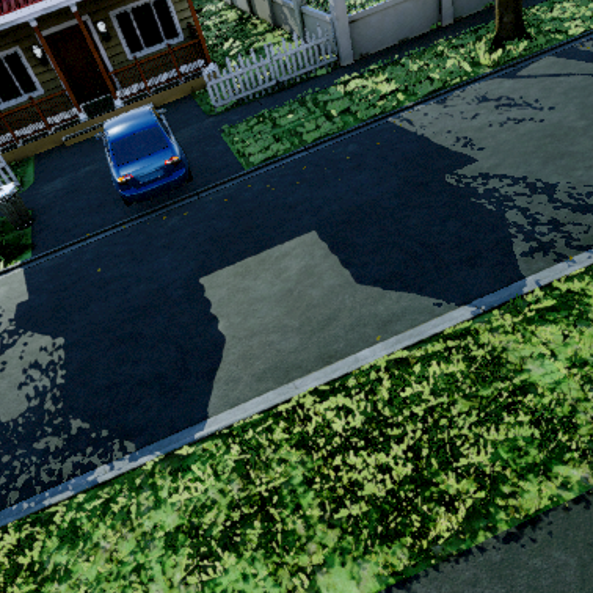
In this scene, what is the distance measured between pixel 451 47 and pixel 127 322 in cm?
1198

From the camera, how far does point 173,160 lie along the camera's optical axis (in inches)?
456

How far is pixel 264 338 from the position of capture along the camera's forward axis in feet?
25.4

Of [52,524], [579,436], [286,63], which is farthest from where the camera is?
[286,63]

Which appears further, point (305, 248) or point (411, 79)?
point (411, 79)

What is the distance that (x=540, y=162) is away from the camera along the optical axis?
9.65 meters

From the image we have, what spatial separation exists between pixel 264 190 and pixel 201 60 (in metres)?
8.07

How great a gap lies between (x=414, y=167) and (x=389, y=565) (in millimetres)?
8155

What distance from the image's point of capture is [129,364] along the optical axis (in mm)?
8013

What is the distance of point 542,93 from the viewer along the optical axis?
11779 millimetres

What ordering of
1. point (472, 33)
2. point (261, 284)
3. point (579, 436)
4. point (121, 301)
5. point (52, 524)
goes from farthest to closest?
point (472, 33) > point (121, 301) > point (261, 284) > point (52, 524) > point (579, 436)

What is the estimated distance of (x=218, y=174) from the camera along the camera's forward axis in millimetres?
12696

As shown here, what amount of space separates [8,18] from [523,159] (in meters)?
14.0

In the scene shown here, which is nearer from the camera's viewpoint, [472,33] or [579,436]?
[579,436]

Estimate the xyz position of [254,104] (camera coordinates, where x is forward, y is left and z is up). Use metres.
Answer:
(15.51, 1.21, 5.43)

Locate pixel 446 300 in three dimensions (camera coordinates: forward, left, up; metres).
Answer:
(7.45, -2.20, -0.10)

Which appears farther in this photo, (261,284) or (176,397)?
(261,284)

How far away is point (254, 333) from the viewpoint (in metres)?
7.87

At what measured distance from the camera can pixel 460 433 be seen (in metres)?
5.55

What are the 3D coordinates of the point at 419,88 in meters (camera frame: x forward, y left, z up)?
(13.18, -3.02, 4.97)

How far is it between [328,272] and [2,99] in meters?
14.8

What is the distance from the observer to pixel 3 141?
56.8ft

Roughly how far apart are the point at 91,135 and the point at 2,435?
1180 centimetres
